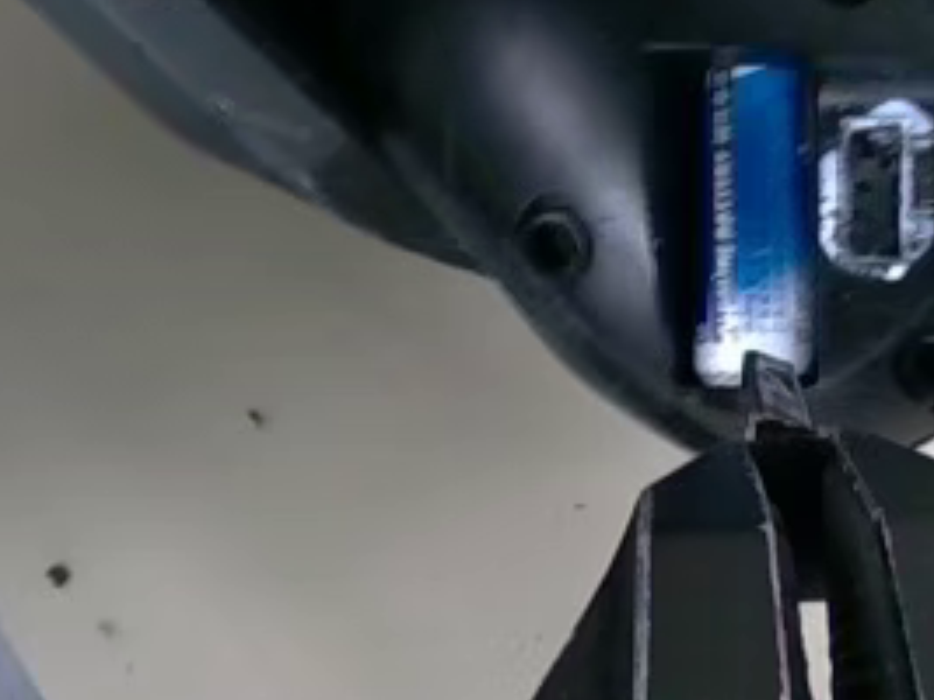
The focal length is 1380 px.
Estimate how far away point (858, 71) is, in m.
0.14
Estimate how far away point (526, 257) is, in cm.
14.2
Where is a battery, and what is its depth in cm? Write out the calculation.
Pixel: (760, 250)
Edges: (753, 61), (753, 351)
Apparent span = 351 − 61 = 290 px
Real span ≈ 2.9 cm
Depth = focal length × real span / apparent span = 1380 × 2.9 / 290 = 13.8 cm
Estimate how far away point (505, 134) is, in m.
0.14
